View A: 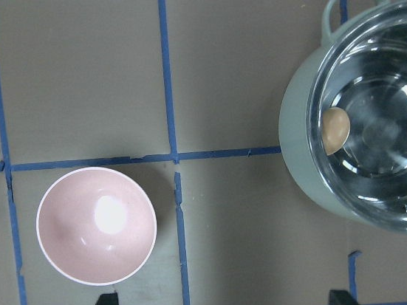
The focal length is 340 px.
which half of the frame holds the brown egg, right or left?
right
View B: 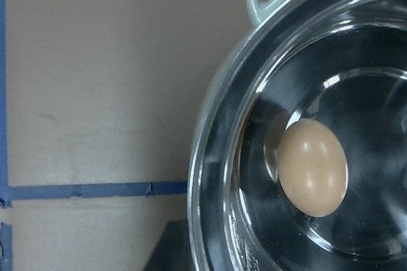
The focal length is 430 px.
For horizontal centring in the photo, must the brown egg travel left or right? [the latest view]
left
